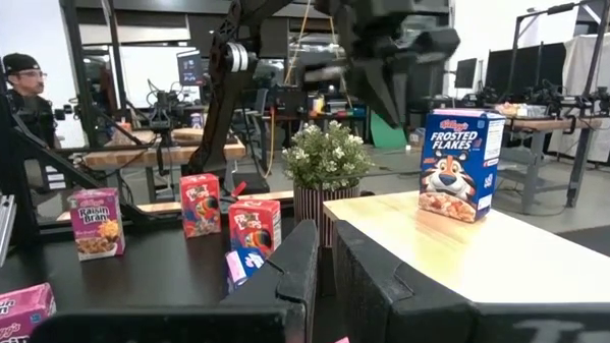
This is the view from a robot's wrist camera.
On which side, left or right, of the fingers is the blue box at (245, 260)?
left
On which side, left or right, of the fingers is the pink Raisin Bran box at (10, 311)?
left
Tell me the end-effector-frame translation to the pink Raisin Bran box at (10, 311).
left by 24.8 cm; down by 13.6 cm; forward by 12.0 cm
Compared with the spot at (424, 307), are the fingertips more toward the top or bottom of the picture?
top
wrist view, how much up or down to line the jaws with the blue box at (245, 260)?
down by 13.7 cm
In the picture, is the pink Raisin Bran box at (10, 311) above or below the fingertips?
below
